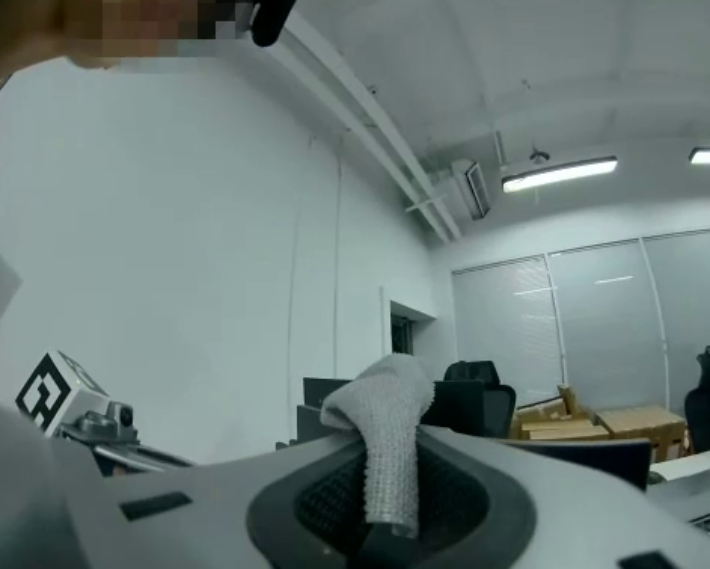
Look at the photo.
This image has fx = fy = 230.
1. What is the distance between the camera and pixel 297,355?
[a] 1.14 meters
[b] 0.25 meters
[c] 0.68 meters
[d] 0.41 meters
[a]
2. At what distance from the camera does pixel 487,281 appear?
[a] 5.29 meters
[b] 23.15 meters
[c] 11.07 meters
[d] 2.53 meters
[d]
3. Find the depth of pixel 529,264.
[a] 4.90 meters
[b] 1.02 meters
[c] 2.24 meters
[c]
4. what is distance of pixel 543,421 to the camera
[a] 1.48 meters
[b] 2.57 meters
[a]
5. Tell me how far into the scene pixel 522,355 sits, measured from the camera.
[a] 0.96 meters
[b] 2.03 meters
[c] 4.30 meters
[b]
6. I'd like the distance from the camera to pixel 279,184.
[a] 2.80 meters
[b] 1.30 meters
[b]
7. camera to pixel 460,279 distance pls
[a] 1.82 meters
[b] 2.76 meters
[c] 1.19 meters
[b]
